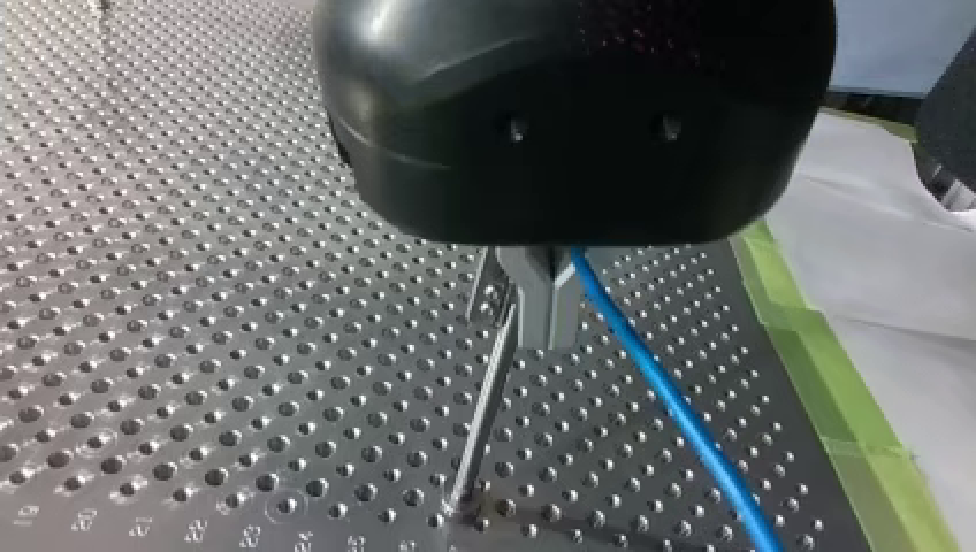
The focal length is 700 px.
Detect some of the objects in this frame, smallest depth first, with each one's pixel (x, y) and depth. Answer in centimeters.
green tape: [896, 511]; 34.7 cm
white paper sheet: [894, 272]; 55.7 cm

